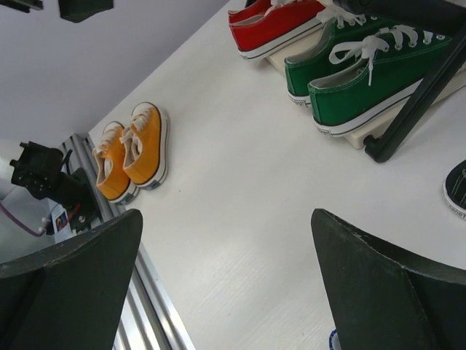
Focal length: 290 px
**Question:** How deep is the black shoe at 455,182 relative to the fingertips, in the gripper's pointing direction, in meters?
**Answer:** About 0.090 meters.

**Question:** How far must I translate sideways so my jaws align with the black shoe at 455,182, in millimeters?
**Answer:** Estimate: 218 millimeters to the right.

